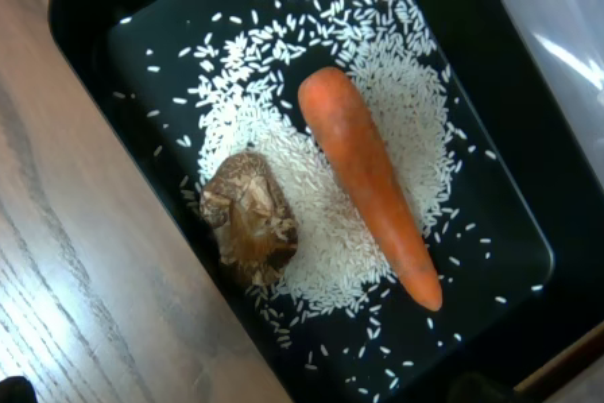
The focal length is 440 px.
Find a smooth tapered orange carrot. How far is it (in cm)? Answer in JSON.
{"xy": [336, 112], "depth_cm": 20.9}
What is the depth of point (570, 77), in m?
0.230
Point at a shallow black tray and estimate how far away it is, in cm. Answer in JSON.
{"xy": [566, 233], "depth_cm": 24.5}
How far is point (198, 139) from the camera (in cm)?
22.6
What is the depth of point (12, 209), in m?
0.219
